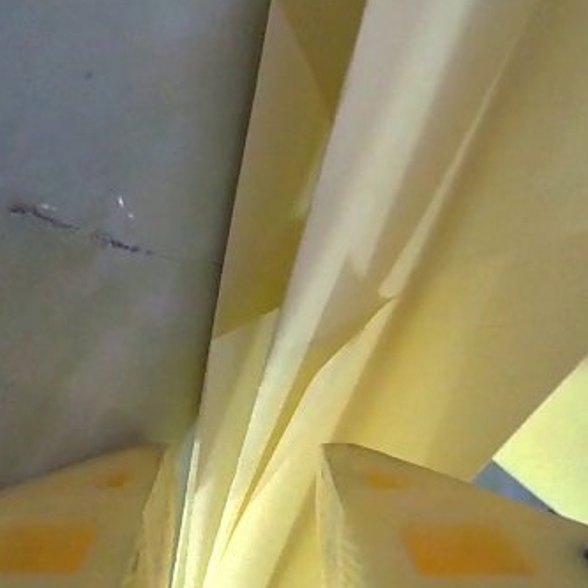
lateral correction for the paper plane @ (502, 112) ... Right
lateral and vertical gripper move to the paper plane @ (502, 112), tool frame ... 3.6cm right / 3.8cm up
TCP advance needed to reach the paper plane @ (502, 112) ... 2.5cm
